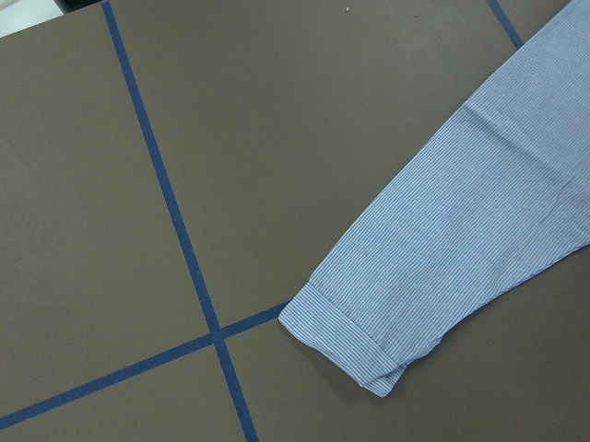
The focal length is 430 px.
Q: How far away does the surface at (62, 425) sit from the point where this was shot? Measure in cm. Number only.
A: 37.1
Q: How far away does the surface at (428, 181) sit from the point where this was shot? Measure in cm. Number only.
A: 41.7
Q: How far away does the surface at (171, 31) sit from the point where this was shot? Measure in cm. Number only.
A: 47.3
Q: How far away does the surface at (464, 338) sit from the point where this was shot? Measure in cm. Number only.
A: 38.2
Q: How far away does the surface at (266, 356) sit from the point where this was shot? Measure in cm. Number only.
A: 38.2
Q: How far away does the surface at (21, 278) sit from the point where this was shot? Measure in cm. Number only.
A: 40.6
